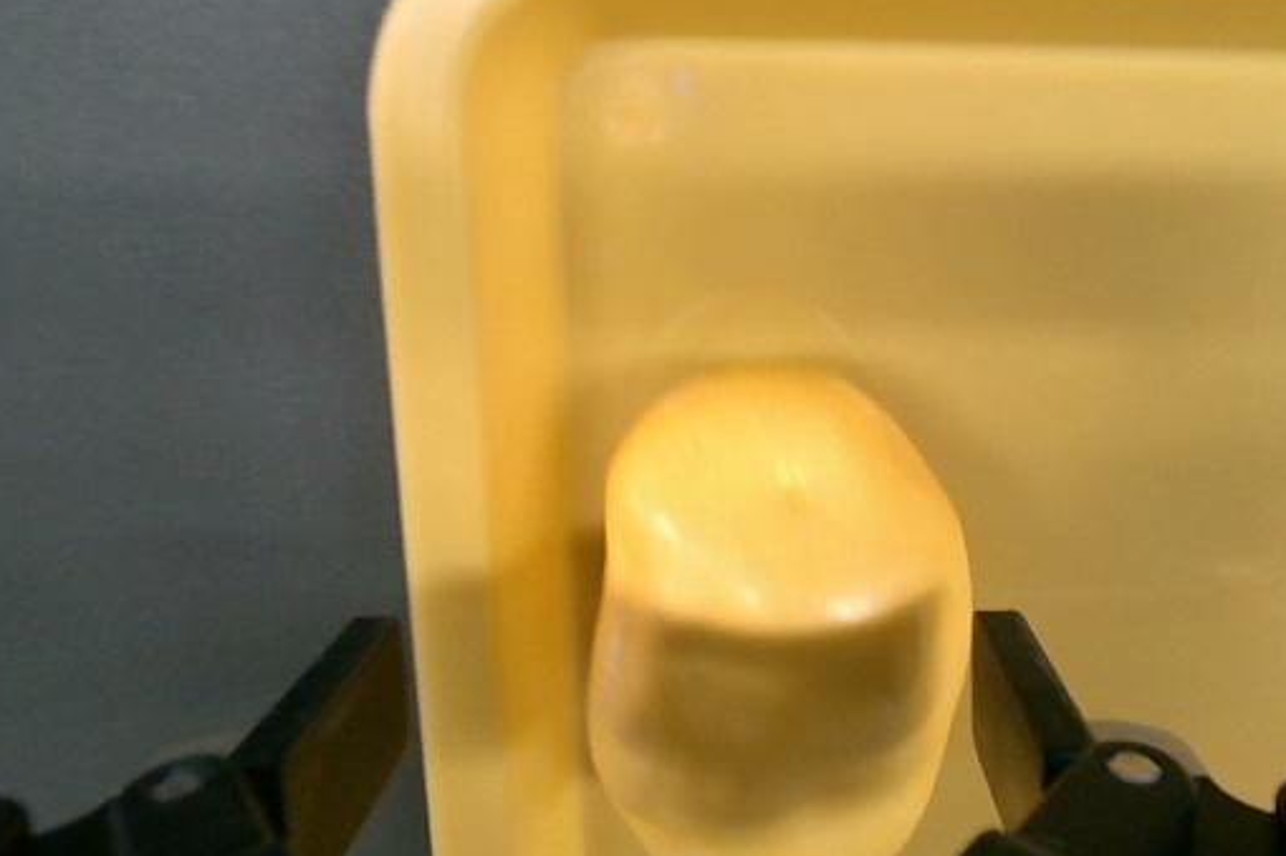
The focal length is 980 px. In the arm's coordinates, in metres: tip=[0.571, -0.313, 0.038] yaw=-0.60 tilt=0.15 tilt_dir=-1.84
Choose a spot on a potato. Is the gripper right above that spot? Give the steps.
Potato: pixel (779, 652)
Going straight down, the gripper lands at: (691, 678)
Error right in the image: about 0.015 m
Error up in the image: about 0.005 m
Image right, in the arm's axes = (cos(yaw), sin(yaw)) = (cos(-0.60), sin(-0.60)) = (0.825, -0.565)
Image up, in the arm's axes = (-sin(yaw), cos(yaw)) = (0.565, 0.825)
Move = error right * image right + error up * image up = 0.015 * (0.825, -0.565) + 0.005 * (0.565, 0.825) = (0.015, -0.004) m
New position = tip + move = (0.571, -0.313) + (0.015, -0.004) = (0.586, -0.317) m
Distance to move = sqrt(0.015^2 + (-0.004)^2) = 0.016 m
Lined up (within 0.02 m)? 0.016 < 0.02, so yes
